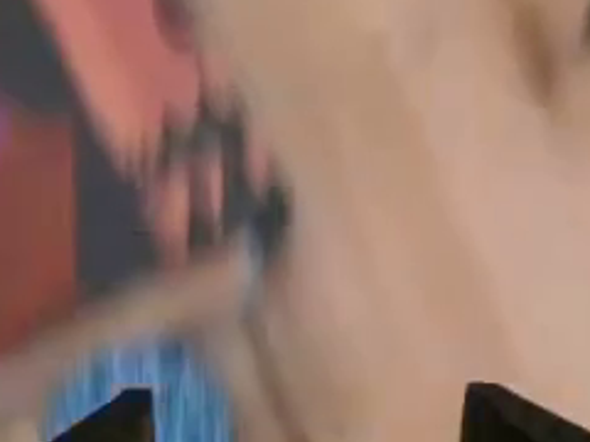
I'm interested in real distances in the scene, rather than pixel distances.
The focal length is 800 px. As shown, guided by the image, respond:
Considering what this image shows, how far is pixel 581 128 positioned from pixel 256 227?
0.428 ft

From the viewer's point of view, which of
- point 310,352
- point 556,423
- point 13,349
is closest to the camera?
point 556,423

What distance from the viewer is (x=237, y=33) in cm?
31.8

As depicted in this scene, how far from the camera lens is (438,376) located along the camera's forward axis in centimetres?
28.8

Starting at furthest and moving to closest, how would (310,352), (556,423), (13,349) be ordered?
(310,352) > (13,349) > (556,423)

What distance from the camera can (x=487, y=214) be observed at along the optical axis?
0.30 m

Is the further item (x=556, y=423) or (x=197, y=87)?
(x=197, y=87)

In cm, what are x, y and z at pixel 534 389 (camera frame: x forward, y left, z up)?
(28.7, -8.4, -6.0)

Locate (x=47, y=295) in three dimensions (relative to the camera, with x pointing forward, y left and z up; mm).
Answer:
(257, 82, -25)

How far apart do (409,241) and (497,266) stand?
1.29 inches

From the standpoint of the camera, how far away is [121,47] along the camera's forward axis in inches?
10.57

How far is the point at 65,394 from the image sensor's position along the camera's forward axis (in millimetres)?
259

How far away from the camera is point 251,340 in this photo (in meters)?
0.29

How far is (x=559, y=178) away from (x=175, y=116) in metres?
0.14

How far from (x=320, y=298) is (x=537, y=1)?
0.14m

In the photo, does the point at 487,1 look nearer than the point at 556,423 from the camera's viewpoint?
No

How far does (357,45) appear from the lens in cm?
31.5

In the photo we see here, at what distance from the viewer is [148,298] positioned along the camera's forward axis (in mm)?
257

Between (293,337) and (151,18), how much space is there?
12.2 centimetres

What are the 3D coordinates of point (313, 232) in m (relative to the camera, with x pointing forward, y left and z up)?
(0.299, -0.006, -0.004)

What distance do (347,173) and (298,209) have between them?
0.02 metres

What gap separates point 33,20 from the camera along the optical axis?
0.27 m

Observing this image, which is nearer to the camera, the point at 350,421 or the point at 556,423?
the point at 556,423
